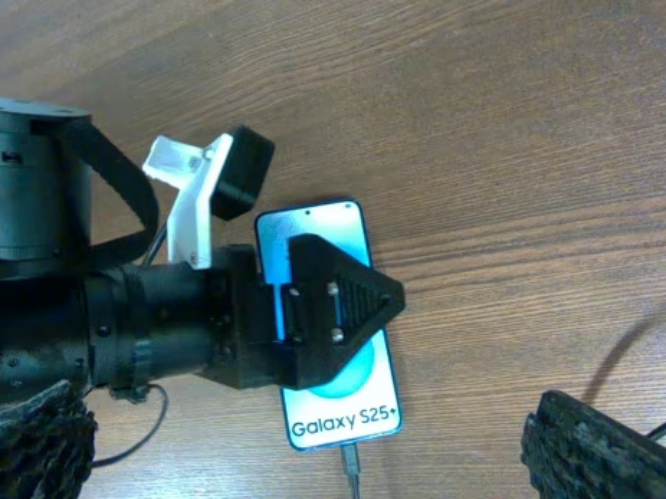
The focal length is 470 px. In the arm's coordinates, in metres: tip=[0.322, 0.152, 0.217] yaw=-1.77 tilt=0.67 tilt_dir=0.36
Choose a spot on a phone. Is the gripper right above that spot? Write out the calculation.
Phone: at (344, 411)
Spot straight below the gripper: (452, 334)
Gap right in the image ≈ -0.065 m
Gap up in the image ≈ -0.050 m
Image right, in the arm's axes = (cos(yaw), sin(yaw)) = (cos(-1.77), sin(-1.77)) = (-0.198, -0.980)
Image up, in the arm's axes = (-sin(yaw), cos(yaw)) = (0.980, -0.198)
Move = gap right · image right + gap up · image up = -0.065 · (-0.198, -0.980) + (-0.050) · (0.980, -0.198) = (-0.036, 0.074) m
Goal = tip + move = (0.322, 0.152) + (-0.036, 0.074) = (0.286, 0.226) m
Length of the move = √((-0.036)² + 0.074²) = 0.082 m
Lined up (within 0.02 m)? 0.082 ≥ 0.02, so no
